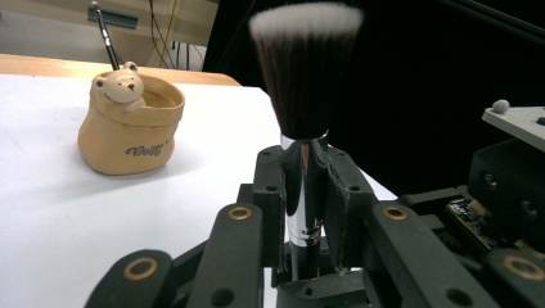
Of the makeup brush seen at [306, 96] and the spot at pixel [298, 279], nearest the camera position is the makeup brush seen at [306, 96].
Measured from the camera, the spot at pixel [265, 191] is 0.078 meters away.
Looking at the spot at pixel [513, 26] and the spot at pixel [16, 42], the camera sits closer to the spot at pixel [513, 26].
